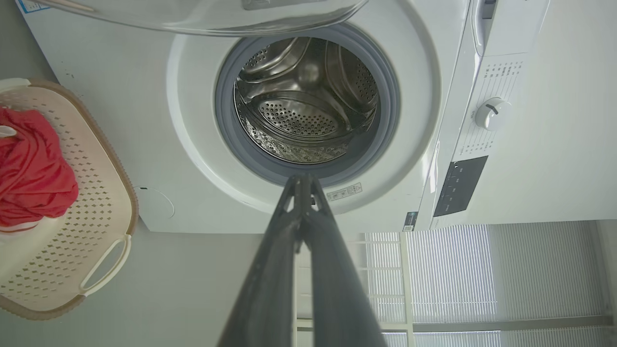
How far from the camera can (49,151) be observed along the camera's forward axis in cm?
34.8

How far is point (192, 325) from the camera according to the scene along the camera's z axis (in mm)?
876

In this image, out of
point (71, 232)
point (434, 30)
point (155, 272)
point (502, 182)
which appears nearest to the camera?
point (434, 30)

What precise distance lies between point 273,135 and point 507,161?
515 mm

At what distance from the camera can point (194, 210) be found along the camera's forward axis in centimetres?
59.0

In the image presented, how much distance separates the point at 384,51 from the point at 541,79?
290mm

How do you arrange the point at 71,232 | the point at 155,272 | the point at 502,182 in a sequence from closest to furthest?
the point at 71,232, the point at 502,182, the point at 155,272

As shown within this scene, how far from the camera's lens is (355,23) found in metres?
0.365

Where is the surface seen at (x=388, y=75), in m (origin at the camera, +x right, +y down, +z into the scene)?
(0.139, -0.158, 0.404)

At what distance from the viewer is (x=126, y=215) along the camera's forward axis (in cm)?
45.3

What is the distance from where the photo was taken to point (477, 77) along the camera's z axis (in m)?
0.386

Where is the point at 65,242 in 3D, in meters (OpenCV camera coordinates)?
(-0.444, 0.137, 0.413)

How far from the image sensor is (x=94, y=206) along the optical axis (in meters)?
0.449

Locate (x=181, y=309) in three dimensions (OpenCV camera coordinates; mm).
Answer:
(-443, 502, 820)

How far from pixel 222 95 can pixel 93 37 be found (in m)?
0.225

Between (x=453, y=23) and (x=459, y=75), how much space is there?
0.275 ft

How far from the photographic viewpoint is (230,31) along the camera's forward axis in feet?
1.231

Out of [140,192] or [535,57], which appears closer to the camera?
[535,57]

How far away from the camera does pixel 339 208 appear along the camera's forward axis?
1.863 ft

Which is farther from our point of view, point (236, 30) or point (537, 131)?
point (537, 131)

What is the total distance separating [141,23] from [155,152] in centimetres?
24.6

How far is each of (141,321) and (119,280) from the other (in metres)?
0.159

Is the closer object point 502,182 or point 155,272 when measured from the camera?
point 502,182
